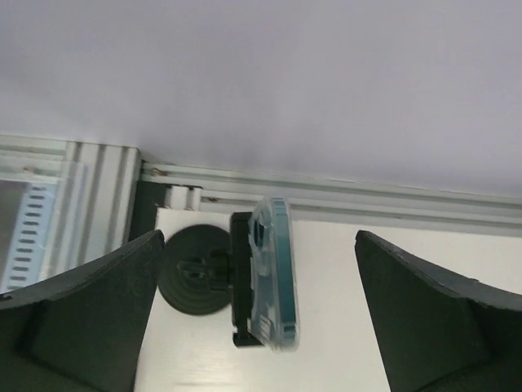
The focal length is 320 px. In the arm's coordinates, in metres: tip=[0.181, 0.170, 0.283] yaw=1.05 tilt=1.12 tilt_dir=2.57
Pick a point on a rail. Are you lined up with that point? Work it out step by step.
Rail: pixel (367, 200)
Spot straight below the gripper: (237, 263)
Offset right in the picture ≈ 0.195 m
Offset up in the picture ≈ 0.096 m
Picture right, in the arm's axes = (cos(yaw), sin(yaw)) = (cos(1.05), sin(1.05)) = (0.498, 0.867)
Picture up, in the arm's axes = (-sin(yaw), cos(yaw)) = (-0.867, 0.498)
Move = offset right × picture right + offset up × picture up = 0.195 × (0.498, 0.867) + 0.096 × (-0.867, 0.498) = (0.014, 0.217) m
Target = tip + move = (0.181, 0.170) + (0.014, 0.217) = (0.195, 0.387) m
Distance to move = √(0.014² + 0.217²) = 0.217 m
Lined up (within 0.02 m)? 0.217 ≥ 0.02, so no
